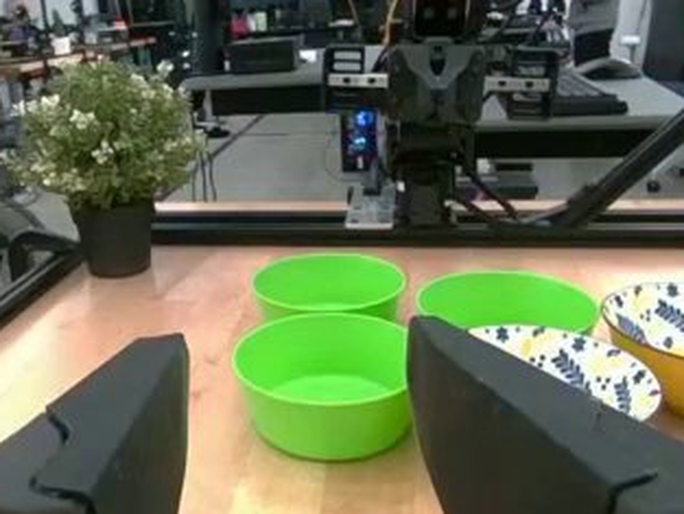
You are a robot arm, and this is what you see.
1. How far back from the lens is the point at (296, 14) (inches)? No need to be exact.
55 in
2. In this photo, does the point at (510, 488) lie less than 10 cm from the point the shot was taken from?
Yes
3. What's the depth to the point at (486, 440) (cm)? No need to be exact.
8 cm
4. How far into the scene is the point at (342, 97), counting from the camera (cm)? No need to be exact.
60 cm
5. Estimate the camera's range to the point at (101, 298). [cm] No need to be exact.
65 cm
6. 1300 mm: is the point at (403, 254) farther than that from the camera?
No
